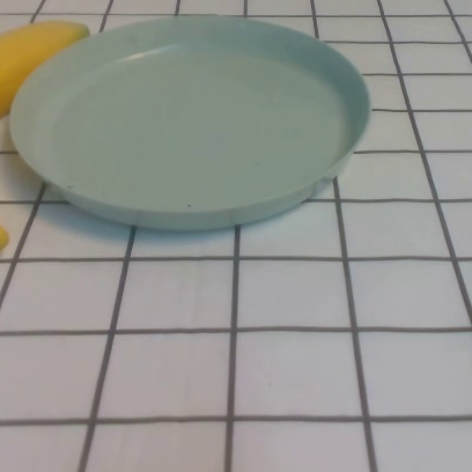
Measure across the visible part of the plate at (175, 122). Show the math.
Real span ≈ 18.5 cm
Opposite edges: (10, 128), (368, 118)
Span in pixels = √((368 - 10)² + (128 - 118)²) = 358 px
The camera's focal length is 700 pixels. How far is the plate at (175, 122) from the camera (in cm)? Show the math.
Distance = focal length · real span / span in pixels = 700 · 18.5 / 358 = 36.2 cm
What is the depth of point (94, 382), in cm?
26.2
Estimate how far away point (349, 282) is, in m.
0.303
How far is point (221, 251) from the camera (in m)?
0.316
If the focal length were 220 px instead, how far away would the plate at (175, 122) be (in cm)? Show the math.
Distance = focal length · real span / span in pixels = 220 · 18.5 / 358 = 11.4 cm
